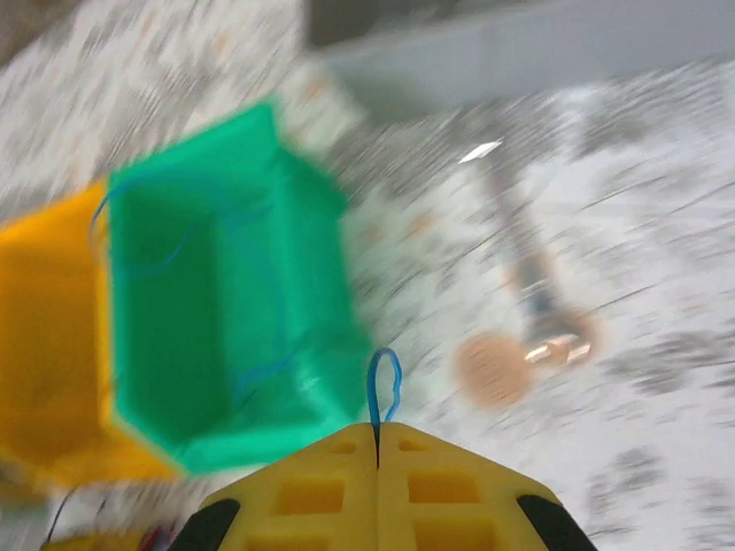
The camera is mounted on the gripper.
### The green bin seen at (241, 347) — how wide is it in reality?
0.128 m

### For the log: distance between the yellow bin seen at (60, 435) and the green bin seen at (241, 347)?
0.145 m

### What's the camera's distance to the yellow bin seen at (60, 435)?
0.307 m

